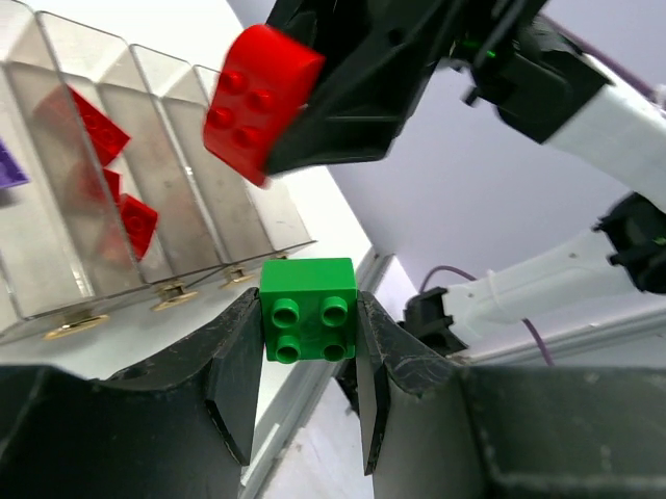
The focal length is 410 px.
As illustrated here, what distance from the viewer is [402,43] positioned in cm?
17.7

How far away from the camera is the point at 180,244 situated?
1.322 feet

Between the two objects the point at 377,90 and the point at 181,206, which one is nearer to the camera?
the point at 377,90

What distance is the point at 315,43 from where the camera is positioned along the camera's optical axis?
21.5cm

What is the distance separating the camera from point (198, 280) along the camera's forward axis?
0.355 m

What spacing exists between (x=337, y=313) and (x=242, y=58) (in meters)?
0.112

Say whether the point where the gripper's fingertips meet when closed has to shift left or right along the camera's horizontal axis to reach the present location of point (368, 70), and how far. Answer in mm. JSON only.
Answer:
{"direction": "right", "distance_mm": 25}

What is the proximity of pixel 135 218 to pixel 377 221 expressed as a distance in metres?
0.557

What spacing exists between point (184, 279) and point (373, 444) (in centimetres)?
27.0

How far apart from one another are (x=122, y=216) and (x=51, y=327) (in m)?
0.113

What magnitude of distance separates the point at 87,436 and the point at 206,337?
5.3 cm

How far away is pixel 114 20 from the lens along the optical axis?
45.3cm

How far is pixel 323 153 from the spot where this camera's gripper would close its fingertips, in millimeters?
86

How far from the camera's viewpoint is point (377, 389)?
0.254ft

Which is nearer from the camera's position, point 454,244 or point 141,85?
point 141,85

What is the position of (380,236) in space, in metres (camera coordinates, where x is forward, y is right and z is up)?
(0.845, 0.114, 0.035)

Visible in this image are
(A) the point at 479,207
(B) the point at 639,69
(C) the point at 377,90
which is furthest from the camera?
(A) the point at 479,207

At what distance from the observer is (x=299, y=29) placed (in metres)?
0.200

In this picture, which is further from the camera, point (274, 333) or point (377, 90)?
point (377, 90)

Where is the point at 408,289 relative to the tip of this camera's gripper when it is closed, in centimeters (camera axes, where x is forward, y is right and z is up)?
(68.9, 17.6, -5.8)

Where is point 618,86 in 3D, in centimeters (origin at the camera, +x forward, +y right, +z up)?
(28.4, 20.7, 11.7)

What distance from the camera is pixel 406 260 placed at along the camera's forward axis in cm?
84.9

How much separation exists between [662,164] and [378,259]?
53.4 cm

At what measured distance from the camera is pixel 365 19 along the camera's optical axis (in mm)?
202

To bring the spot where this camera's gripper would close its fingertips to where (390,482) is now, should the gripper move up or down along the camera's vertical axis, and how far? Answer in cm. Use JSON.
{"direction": "down", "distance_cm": 2.6}

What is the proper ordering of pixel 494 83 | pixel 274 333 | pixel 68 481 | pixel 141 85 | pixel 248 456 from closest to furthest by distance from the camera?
pixel 68 481
pixel 248 456
pixel 274 333
pixel 494 83
pixel 141 85

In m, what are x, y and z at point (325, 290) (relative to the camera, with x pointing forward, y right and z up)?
(0.131, 0.000, -0.012)
